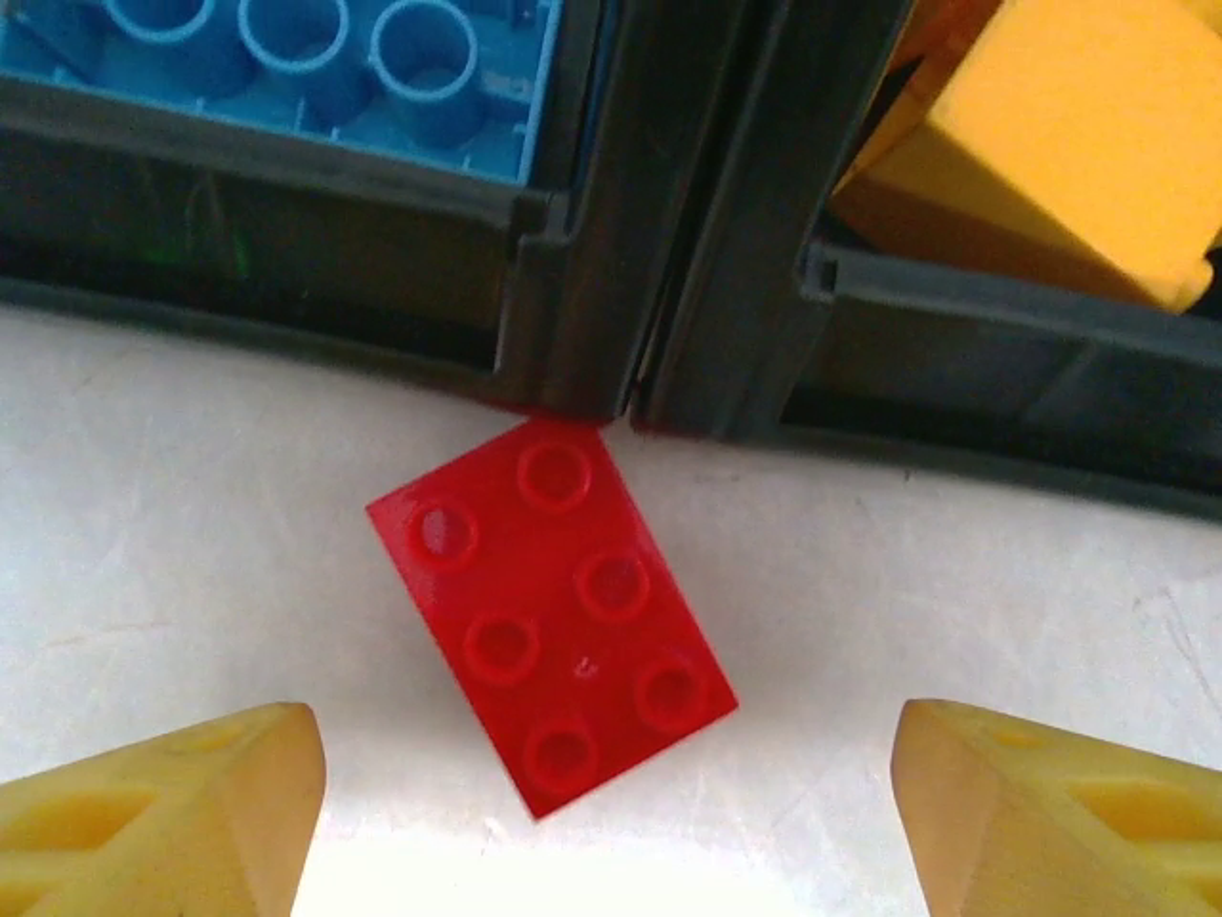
Input: how wide the red brick @ (554, 640) is? Give it in inches. Answer in JSON.
Output: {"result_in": 1.2}
Input: What is the real-world size of the red brick @ (554, 640) at its longest? Give it in inches. Answer in JSON.
Output: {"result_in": 1.8}
Input: What's the camera depth reading for the black bins @ (287, 239)? Give it in inches. Answer in JSON.
Output: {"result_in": 3.0}
